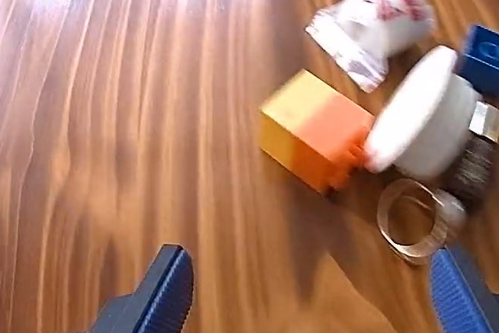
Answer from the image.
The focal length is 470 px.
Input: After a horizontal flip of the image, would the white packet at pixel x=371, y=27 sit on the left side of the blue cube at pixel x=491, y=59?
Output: no
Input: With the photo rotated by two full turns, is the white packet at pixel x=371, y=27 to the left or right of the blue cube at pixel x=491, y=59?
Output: left
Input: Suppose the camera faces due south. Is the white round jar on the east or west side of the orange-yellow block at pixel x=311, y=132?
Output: west
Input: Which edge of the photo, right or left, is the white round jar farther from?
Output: left
